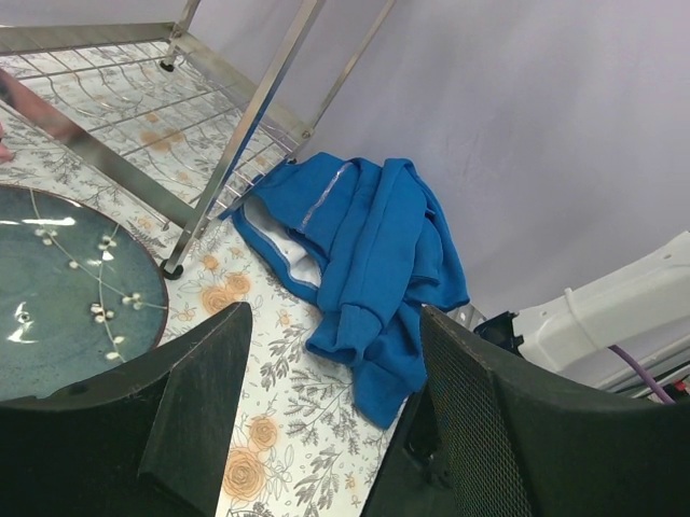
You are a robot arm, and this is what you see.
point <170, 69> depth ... 28 inches
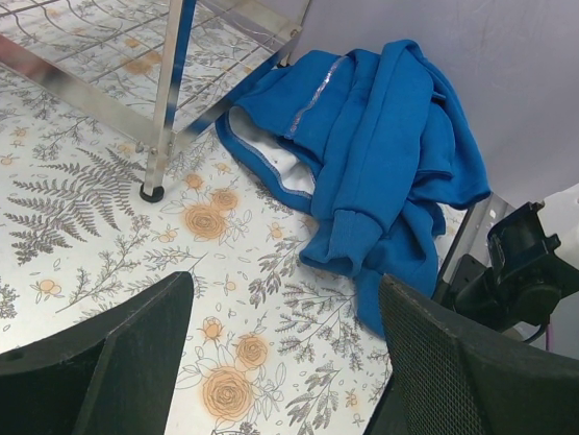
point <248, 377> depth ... 13 inches
